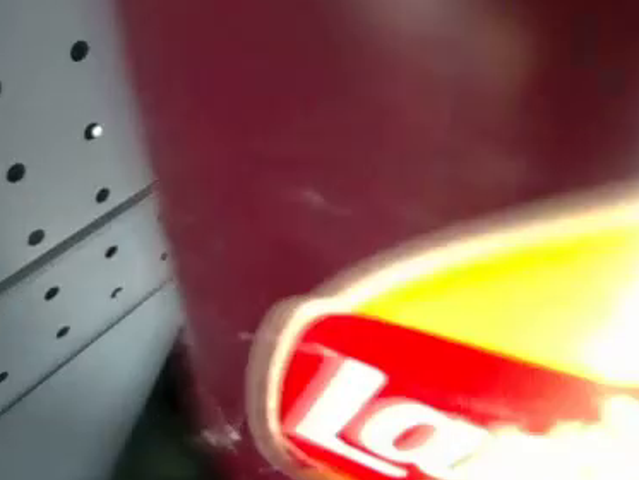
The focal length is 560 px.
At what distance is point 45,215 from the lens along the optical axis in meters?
0.163

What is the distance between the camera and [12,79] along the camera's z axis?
131 mm

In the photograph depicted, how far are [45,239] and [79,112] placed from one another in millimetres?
41

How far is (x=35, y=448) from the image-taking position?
18.8 centimetres

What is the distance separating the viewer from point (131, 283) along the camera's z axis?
0.734 feet

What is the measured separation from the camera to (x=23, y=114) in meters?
0.138

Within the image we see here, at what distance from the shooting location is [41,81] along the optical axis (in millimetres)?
138

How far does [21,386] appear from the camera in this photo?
0.193 m

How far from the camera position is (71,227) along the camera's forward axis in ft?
0.576

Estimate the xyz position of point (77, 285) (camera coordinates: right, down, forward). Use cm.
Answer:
(-8.5, 1.6, 19.4)

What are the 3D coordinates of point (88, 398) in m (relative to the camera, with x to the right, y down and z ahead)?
(-0.087, 0.060, 0.205)

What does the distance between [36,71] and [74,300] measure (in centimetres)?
8.9

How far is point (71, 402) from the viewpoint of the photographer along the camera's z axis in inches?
7.96

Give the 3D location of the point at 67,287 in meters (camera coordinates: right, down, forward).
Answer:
(-0.086, 0.016, 0.188)
